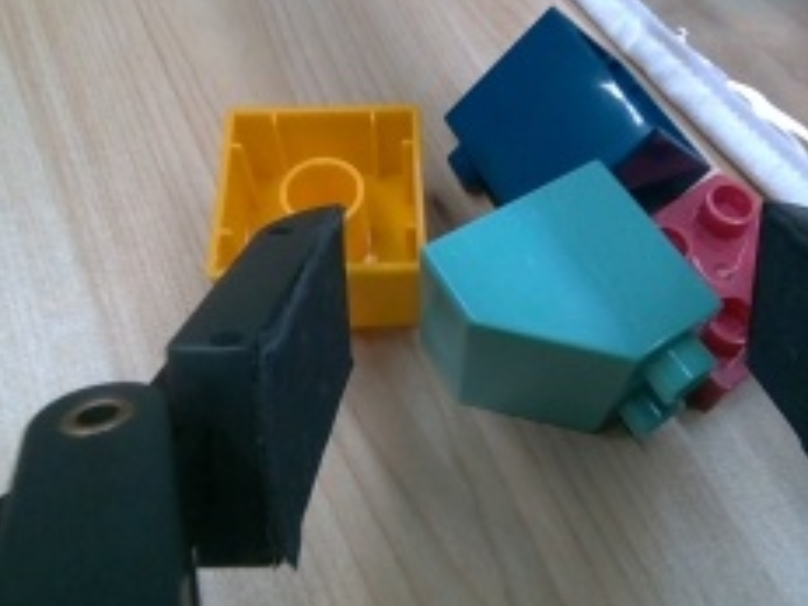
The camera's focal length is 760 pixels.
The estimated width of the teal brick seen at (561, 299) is 4 cm.
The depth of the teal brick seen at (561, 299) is 10 cm.
